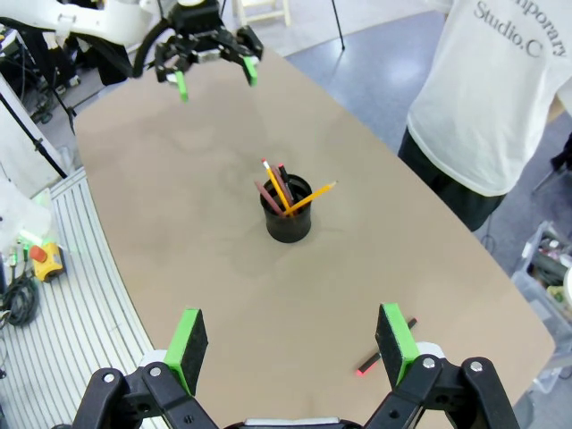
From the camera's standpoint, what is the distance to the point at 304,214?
1.674 feet

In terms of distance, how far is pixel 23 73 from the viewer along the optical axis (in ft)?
6.69

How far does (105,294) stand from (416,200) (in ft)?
2.41

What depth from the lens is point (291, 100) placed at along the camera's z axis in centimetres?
74.4

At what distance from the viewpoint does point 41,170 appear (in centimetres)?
162.7

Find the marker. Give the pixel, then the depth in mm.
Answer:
(368, 363), 473 mm

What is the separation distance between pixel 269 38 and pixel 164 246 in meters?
2.46

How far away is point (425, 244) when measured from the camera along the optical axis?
56.4 cm

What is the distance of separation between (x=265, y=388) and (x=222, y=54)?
1.664 ft

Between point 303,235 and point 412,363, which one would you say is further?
point 303,235

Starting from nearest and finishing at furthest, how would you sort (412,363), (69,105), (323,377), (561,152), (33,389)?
(412,363) < (323,377) < (33,389) < (561,152) < (69,105)

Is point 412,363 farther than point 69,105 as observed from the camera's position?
No

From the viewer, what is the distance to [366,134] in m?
0.69

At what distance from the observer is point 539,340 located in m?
0.46

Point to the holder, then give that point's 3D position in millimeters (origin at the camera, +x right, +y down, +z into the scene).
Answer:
(288, 226), at (3, 5, 527)

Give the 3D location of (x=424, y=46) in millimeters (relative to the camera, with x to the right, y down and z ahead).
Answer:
(1211, -1545, 2367)

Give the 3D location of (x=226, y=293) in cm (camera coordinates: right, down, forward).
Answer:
(-10.3, 12.1, 54.4)

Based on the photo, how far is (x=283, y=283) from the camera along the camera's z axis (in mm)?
548

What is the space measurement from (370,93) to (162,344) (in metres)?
2.10
